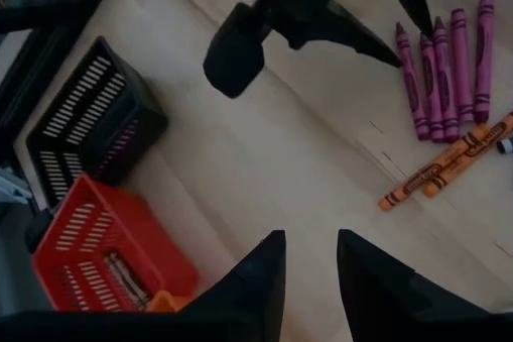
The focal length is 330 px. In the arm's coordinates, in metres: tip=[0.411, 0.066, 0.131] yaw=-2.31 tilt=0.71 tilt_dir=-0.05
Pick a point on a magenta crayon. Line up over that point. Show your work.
Magenta crayon: pixel (486, 46)
Where the gripper would land: (392, 239)
Offset right in the picture ≈ 0.067 m
Offset up in the picture ≈ 0.124 m
Picture right, in the arm's axes = (cos(yaw), sin(yaw)) = (cos(-2.31), sin(-2.31)) = (-0.674, -0.739)
Picture up, in the arm's axes = (-sin(yaw), cos(yaw)) = (0.739, -0.674)
Move = offset right * picture right + offset up * picture up = 0.067 * (-0.674, -0.739) + 0.124 * (0.739, -0.674) = (0.046, -0.133) m
Target = tip + move = (0.411, 0.066) + (0.046, -0.133) = (0.457, -0.067) m
Length of the move = sqrt(0.046^2 + (-0.133)^2) = 0.141 m
Lined up before the move (within 0.02 m)? 0.141 >= 0.02, so no
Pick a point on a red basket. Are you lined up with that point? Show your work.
Red basket: pixel (99, 217)
Where the gripper would land: (392, 239)
Offset right in the picture ≈ -0.286 m
Offset up in the picture ≈ 0.022 m
Picture right, in the arm's axes = (cos(yaw), sin(yaw)) = (cos(-2.31), sin(-2.31)) = (-0.674, -0.739)
Picture up, in the arm's axes = (-sin(yaw), cos(yaw)) = (0.739, -0.674)
Move = offset right * picture right + offset up * picture up = -0.286 * (-0.674, -0.739) + 0.022 * (0.739, -0.674) = (0.209, 0.197) m
Target = tip + move = (0.411, 0.066) + (0.209, 0.197) = (0.620, 0.263) m
Length of the move = sqrt(0.209^2 + 0.197^2) = 0.287 m
Lined up (within 0.02 m)? 0.287 >= 0.02, so no
